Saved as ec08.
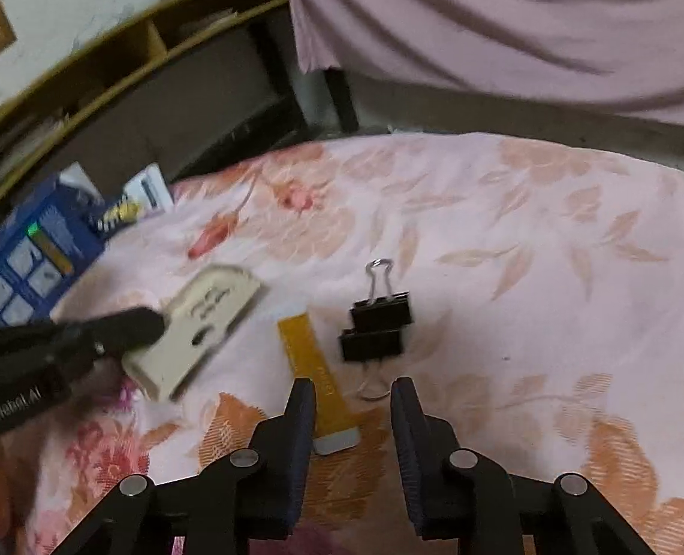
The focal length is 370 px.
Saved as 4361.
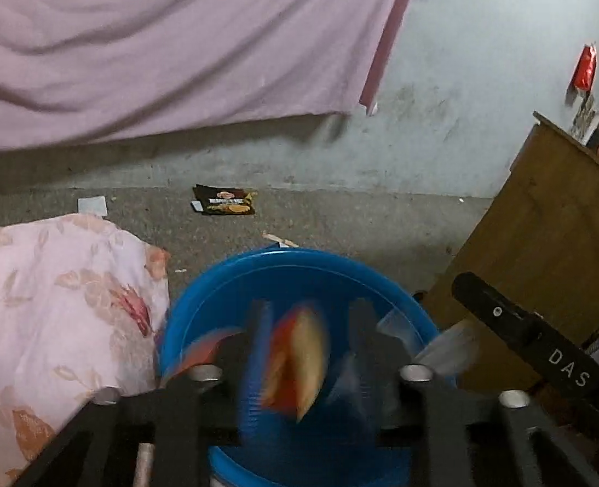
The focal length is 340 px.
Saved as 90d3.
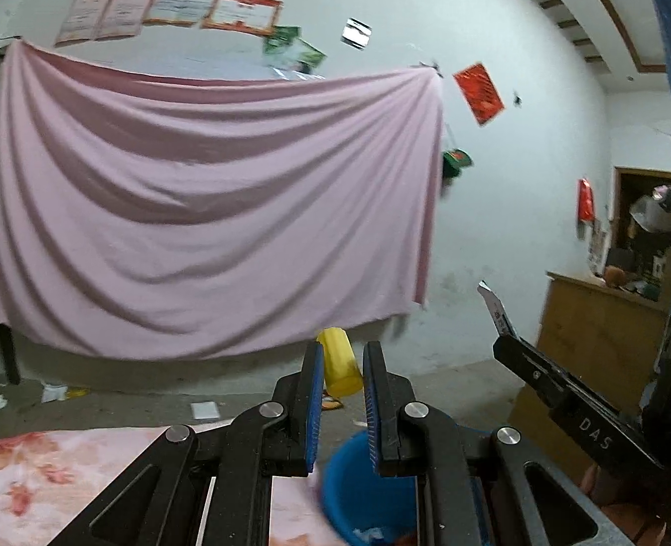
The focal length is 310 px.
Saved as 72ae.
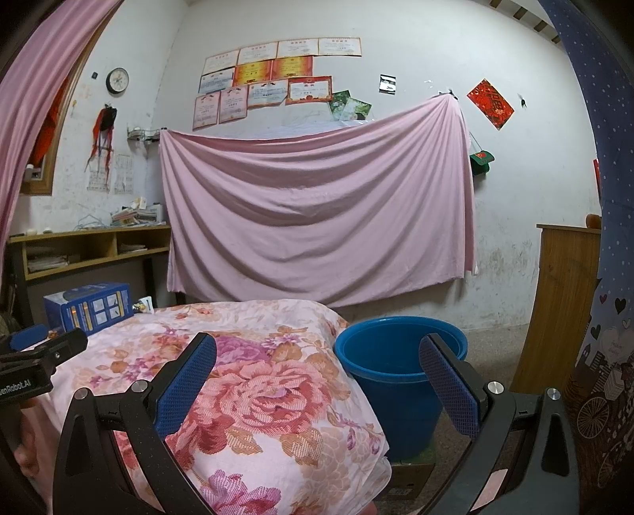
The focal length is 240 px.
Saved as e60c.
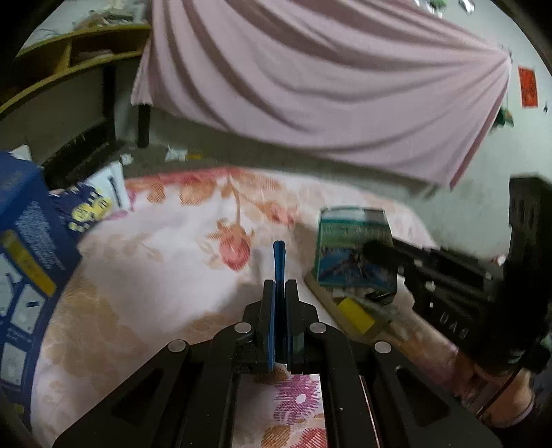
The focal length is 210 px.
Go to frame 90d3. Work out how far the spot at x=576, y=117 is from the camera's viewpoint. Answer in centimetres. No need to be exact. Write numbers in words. one hundred eighty-five centimetres
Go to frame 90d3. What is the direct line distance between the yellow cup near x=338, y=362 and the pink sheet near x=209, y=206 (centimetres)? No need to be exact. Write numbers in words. ninety-two centimetres
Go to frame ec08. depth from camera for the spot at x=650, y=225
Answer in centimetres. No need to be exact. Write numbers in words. twelve centimetres
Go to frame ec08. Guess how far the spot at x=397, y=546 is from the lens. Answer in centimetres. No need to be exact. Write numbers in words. eight centimetres
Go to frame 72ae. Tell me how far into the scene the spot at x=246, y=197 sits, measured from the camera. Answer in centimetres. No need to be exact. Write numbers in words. one hundred twenty-five centimetres
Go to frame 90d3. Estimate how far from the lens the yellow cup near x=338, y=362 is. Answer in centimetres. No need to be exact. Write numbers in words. eleven centimetres
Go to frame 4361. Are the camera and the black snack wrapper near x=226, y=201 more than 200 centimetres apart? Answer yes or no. no
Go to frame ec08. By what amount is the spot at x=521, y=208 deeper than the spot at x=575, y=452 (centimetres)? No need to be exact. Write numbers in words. seven centimetres
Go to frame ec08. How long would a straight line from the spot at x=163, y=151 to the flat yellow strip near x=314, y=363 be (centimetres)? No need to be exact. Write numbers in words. one hundred twenty centimetres
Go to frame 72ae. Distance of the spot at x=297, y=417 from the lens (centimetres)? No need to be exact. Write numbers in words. nineteen centimetres
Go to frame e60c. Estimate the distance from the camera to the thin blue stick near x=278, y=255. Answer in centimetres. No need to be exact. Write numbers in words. thirteen centimetres
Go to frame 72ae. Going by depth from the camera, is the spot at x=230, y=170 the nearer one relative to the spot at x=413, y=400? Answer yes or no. no
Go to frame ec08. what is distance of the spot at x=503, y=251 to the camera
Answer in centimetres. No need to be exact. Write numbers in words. fifteen centimetres
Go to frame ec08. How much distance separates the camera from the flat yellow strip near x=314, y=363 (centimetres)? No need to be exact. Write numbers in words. fourteen centimetres
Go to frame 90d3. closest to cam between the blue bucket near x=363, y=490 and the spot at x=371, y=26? the blue bucket near x=363, y=490
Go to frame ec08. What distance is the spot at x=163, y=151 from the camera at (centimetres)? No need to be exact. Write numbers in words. one hundred eight centimetres
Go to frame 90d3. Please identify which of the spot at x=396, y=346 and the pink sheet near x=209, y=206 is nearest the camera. the pink sheet near x=209, y=206
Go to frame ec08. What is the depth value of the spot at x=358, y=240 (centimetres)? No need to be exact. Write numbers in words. nineteen centimetres
